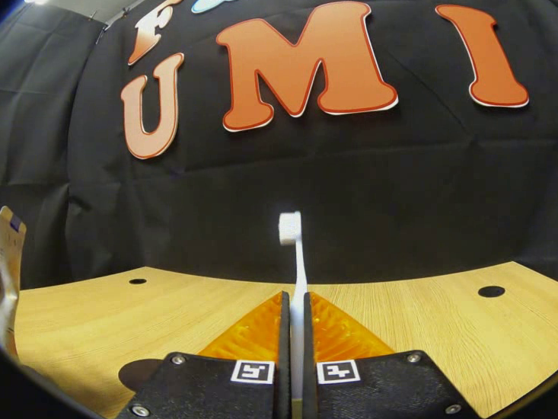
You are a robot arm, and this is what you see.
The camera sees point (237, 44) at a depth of 41 cm.
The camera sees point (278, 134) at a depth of 44 cm.
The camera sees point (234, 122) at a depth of 46 cm.
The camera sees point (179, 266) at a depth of 65 cm.
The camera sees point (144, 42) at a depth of 52 cm.
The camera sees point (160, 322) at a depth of 35 cm.
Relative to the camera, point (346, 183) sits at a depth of 42 cm.
